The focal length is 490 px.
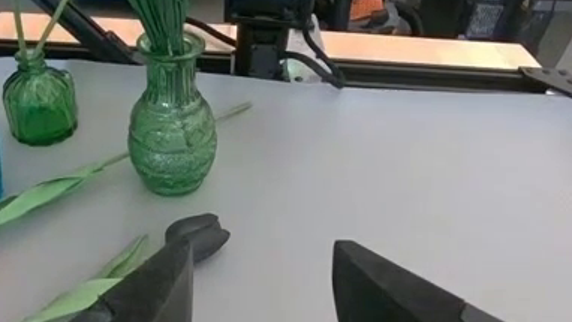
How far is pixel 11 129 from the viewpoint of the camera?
44.1cm

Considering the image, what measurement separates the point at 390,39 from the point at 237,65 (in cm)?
25.4

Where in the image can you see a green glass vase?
[171,128]

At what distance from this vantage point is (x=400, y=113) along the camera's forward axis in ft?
1.79

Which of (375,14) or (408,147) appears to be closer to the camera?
(408,147)

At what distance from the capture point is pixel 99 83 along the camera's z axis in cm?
49.3

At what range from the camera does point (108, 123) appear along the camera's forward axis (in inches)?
18.42

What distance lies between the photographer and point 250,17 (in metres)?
0.48

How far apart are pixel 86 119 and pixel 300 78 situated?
0.24 metres

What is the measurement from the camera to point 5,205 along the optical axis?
1.124 ft

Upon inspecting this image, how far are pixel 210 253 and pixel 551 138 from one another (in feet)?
1.31

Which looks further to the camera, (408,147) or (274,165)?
(408,147)

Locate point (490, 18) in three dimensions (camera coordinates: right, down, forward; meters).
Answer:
(0.797, -0.561, 2.044)

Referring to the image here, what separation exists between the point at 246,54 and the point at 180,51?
0.19 m

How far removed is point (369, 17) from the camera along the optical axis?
1729 millimetres

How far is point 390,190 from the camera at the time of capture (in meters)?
0.45

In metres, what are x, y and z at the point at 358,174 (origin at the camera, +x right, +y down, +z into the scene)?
(0.065, 0.013, 0.461)

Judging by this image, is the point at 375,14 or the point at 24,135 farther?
the point at 375,14
